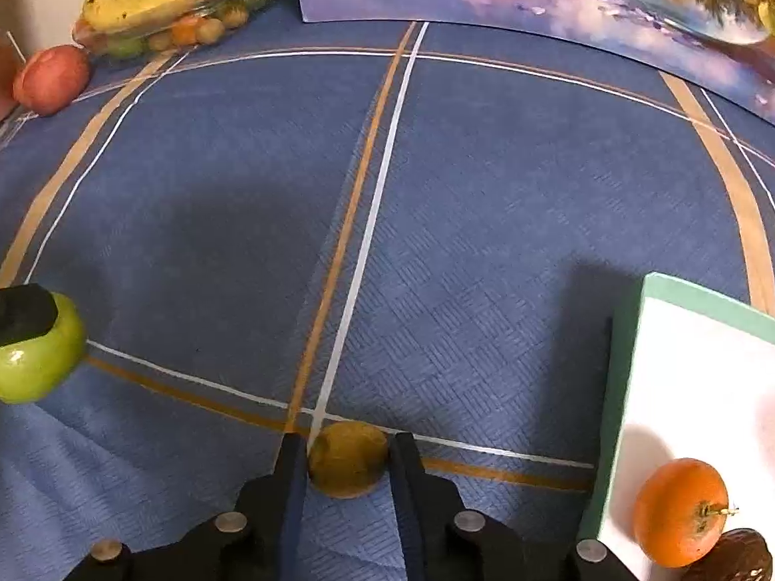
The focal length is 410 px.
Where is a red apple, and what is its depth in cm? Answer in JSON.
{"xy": [51, 78], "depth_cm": 25.6}
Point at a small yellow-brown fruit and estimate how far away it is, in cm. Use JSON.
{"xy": [348, 459], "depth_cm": 11.7}
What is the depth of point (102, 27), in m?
0.241
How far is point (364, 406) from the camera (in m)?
0.139
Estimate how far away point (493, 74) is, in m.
0.196
